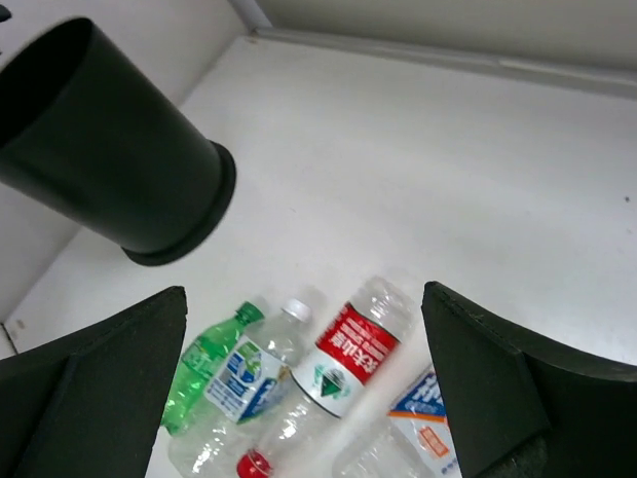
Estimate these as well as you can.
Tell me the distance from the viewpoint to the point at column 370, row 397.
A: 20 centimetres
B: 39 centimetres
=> B
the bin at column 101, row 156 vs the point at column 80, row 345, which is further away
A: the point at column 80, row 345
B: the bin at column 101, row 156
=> B
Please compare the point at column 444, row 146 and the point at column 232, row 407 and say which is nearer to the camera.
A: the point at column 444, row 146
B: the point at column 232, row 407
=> B
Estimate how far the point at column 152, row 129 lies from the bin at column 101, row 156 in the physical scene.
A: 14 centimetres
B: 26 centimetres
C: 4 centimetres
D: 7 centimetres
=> D
